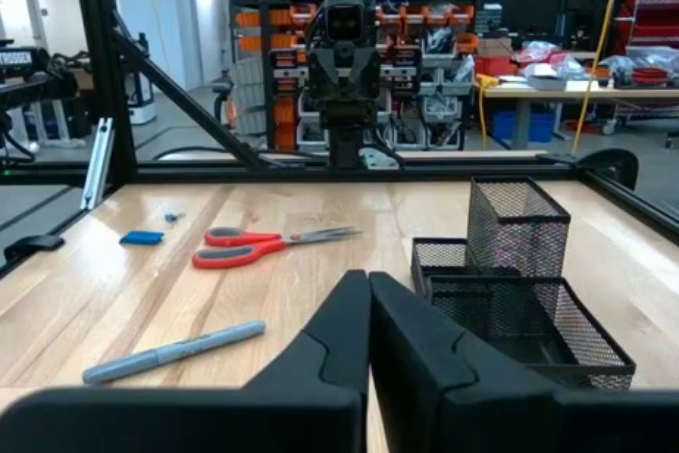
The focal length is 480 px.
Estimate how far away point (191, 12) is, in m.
5.189
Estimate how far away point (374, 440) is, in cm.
28.3
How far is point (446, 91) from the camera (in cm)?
218.7
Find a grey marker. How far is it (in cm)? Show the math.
Location: (147, 359)
Opposite edges: (83, 379), (265, 325)
Apparent size = sqrt((265 - 83)**2 + (379 - 325)**2) = 190 px
Actual size ~ 13.6 cm
Depth = focal length * actual size / apparent size = 480 * 13.6 / 190 = 34.4 cm
